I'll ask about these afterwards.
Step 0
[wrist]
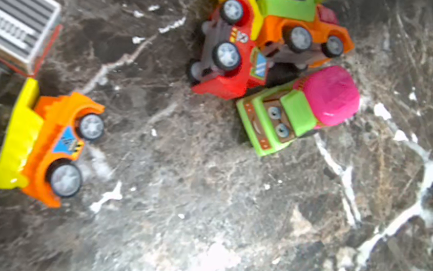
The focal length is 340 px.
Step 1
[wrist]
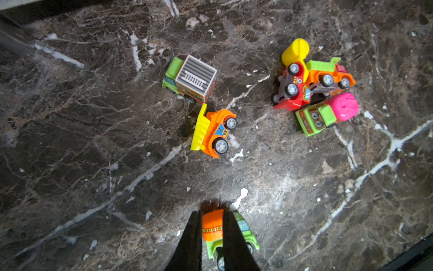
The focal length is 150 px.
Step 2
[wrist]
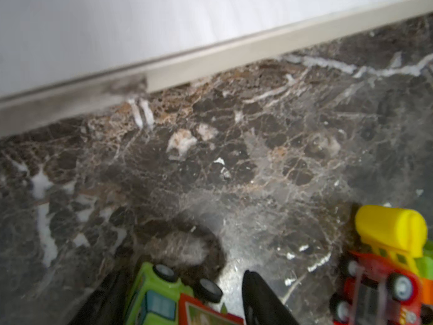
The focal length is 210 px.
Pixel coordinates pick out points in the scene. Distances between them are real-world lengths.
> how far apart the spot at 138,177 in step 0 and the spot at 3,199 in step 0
6.5 centimeters
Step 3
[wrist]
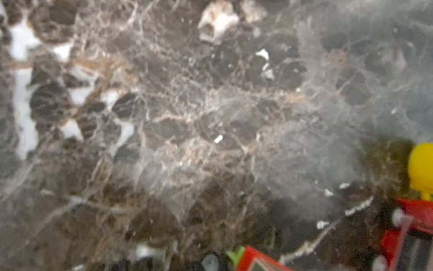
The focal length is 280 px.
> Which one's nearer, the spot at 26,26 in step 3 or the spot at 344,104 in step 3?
the spot at 26,26 in step 3
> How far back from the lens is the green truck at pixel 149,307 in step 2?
6.8 centimeters
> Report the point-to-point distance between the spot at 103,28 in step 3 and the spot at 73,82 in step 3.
1.9 centimeters
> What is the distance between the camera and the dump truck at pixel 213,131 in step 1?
14.2 centimeters
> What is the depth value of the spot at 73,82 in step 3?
8.2 centimeters
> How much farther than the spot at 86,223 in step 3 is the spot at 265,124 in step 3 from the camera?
2.9 centimeters
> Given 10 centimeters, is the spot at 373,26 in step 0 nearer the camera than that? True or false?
false
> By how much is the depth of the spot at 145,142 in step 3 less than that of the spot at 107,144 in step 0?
6.8 centimeters
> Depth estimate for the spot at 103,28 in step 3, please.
8.4 centimeters
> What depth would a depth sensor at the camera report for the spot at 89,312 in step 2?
6.9 centimeters
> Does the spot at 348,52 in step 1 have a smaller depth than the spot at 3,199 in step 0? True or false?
false
